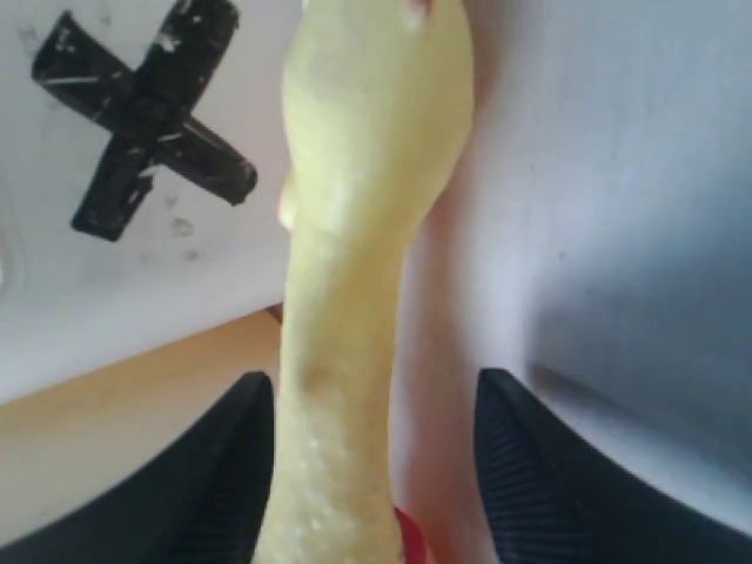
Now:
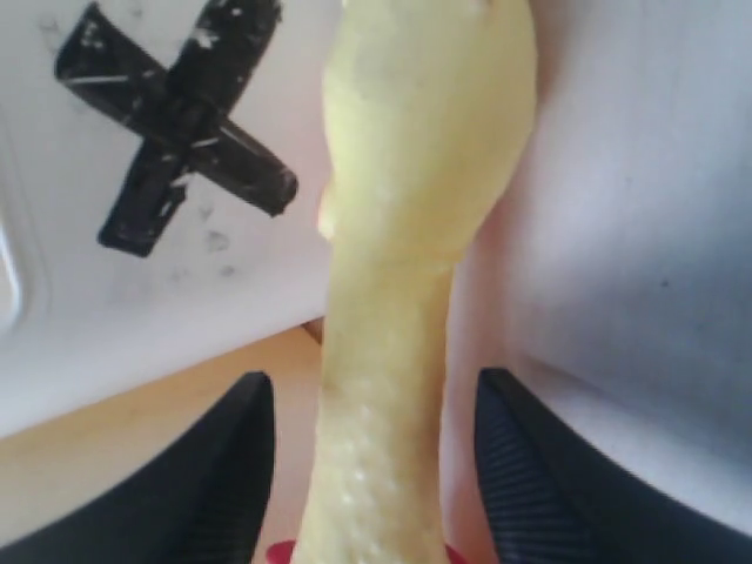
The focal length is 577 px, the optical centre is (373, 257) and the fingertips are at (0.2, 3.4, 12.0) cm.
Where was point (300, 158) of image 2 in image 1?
[259, 151]
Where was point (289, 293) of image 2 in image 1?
[251, 277]
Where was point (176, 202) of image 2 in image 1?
[144, 191]
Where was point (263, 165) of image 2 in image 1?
[224, 158]
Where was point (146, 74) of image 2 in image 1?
[115, 75]
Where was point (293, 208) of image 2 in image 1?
[252, 198]
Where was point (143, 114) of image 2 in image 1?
[112, 111]
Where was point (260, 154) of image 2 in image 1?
[221, 148]
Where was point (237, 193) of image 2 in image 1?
[200, 183]
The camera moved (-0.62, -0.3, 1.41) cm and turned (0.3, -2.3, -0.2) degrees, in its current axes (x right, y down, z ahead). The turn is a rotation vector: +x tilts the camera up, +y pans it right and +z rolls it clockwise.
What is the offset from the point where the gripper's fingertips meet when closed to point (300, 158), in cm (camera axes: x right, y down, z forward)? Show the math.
Same point in image 1: (259, 151)
Lens distortion: small
With the camera's turn undone = (259, 151) rotated by (-0.3, 2.3, 0.2) degrees = (283, 155)
Shift in x = 283 - 300 = -17 px
Pixels from centre = 283 - 373 = -90 px
Depth = (focal length * move right - pixels from centre * move ahead) / shift = (577 * (-0.62) - (-90) * 1.41) / (-17) = (-357.74 - (-126.9)) / (-17) = -230.84 / (-17) = 13.6 cm
Right of the camera = (x - centre x) * depth / focal length = (300 - 373) * 13.6 / 577 = -1.7 cm
Down from the camera = (y - centre y) * depth / focal length = (158 - 257) * 13.6 / 577 = -2.3 cm
From the fingertips = (right, down, depth) - fingertips = (-1.7, -2.3, 13.6) - (0.2, 3.4, 12.0) = (-1.9, -5.7, 1.6) cm
Would closing now pinch that exact spot? no
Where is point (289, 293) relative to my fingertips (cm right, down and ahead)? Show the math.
Same point in image 1: (251, 277)
Lens distortion: small, but the point shifts too little to triangulate reliably
Depth ~ 15.1 cm
Right of the camera = (x - centre x) * depth / focal length = (289 - 373) * 15.1 / 577 = -2.2 cm
Down from the camera = (y - centre y) * depth / focal length = (293 - 257) * 15.1 / 577 = 0.9 cm
From the fingertips = (right, down, depth) - fingertips = (-2.2, 0.9, 15.1) - (0.2, 3.4, 12.0) = (-2.4, -2.5, 3.1) cm
Would closing now pinch that exact spot? no
